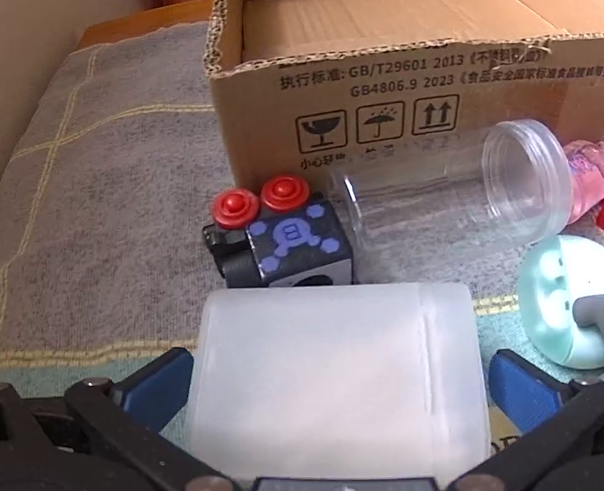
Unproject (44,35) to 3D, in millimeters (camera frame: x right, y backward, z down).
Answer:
(-235, -335, -185)

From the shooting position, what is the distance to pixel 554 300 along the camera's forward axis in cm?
15.3

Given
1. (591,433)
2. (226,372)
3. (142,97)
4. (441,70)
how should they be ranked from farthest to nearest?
1. (142,97)
2. (441,70)
3. (226,372)
4. (591,433)

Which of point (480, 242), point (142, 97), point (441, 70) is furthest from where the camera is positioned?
point (142, 97)

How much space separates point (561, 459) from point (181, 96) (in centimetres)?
27.9

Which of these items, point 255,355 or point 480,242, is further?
point 480,242

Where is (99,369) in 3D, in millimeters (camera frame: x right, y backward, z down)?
(-84, -172, 50)

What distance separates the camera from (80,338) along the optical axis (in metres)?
0.182

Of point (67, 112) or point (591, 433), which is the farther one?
point (67, 112)

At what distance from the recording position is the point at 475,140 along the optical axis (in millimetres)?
196

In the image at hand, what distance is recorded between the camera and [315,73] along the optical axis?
0.160 meters

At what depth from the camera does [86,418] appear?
8.0cm

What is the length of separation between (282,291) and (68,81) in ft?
0.983

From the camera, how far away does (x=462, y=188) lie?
217 millimetres

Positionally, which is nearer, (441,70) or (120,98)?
(441,70)

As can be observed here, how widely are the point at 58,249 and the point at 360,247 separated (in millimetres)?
151

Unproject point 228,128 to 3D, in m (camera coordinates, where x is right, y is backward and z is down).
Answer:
(-0.029, -0.174, -0.045)

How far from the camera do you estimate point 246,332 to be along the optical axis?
13.0 cm

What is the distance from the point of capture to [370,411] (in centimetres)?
11.0

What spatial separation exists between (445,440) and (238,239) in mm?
110

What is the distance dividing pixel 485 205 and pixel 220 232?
4.90 inches

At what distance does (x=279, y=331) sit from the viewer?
0.129m

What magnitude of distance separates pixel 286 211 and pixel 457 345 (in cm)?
9.0
